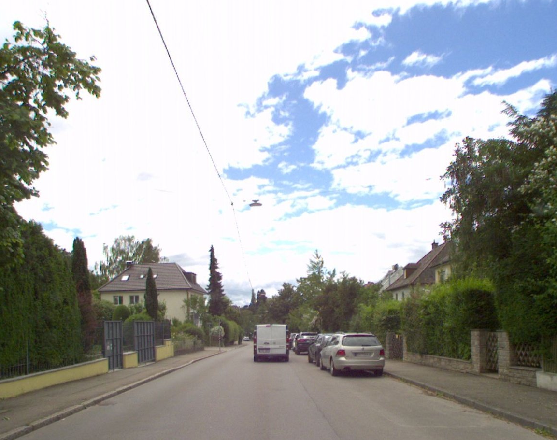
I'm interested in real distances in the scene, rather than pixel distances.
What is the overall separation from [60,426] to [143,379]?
6982 mm

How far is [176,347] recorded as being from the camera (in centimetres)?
2921

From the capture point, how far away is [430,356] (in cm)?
1675

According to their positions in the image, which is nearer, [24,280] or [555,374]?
[555,374]

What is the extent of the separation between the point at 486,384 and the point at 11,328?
11.3 meters

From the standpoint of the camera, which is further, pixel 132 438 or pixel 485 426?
pixel 485 426

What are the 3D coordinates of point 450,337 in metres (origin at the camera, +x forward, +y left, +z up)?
(14.81, -5.49, -3.73)

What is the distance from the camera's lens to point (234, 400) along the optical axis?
979 cm

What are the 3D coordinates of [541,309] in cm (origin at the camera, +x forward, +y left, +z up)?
(972, -541, -185)

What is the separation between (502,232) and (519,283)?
1.52 m

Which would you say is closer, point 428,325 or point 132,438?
point 132,438

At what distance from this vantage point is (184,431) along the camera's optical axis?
6573mm

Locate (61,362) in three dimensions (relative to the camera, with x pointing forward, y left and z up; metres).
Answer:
(12.80, 6.32, -4.01)

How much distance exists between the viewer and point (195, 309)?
2209 inches

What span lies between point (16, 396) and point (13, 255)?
3348mm

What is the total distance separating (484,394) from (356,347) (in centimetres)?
579

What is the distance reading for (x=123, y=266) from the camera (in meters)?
79.2

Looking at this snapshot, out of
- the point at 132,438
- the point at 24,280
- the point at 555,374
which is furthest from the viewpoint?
the point at 24,280

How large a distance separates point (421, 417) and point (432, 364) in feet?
31.1

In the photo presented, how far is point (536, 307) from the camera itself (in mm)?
9783

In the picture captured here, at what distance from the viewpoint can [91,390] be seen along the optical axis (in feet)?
38.6

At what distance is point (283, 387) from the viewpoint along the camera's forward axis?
12.0 metres

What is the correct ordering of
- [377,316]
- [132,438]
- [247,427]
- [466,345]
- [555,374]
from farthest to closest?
[377,316]
[466,345]
[555,374]
[247,427]
[132,438]
